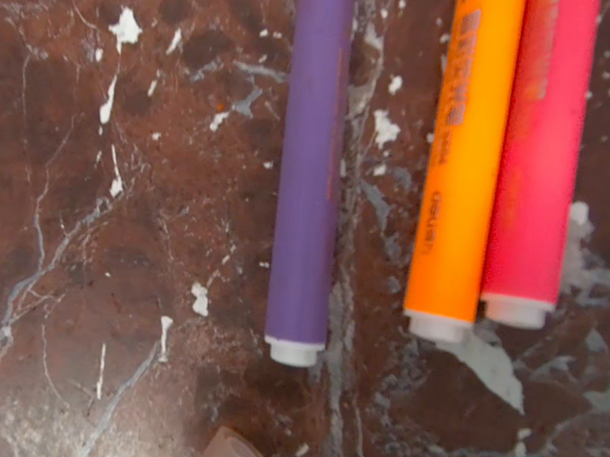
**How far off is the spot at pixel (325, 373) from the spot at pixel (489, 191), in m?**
Looks like 0.058 metres.

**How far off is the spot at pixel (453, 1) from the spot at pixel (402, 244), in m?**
Looks like 0.064 metres.

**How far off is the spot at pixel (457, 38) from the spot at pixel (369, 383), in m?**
Looks like 0.086 metres.

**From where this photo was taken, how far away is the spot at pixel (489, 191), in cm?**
About 12.4 centimetres from the camera.

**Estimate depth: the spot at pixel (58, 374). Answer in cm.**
Estimated at 12.5 centimetres.

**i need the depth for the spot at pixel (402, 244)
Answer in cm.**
It's 13.4 centimetres away.

